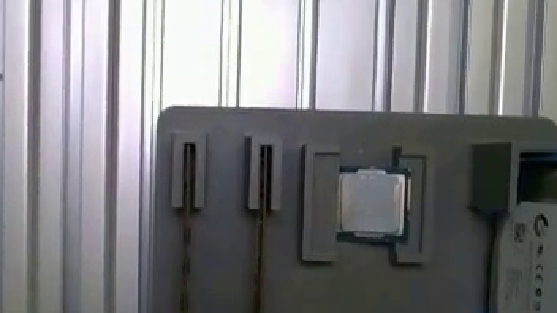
Is the square processor wider than a width of 0.01 m?
Answer:
yes
How must the grey holder block near (322, 158) translate in the camera frame (left/right, up/down, forward/back) to arrive where the square processor near (371, 193) is?
Answer:
right 0.024 m, down 0.017 m and forward 0.001 m
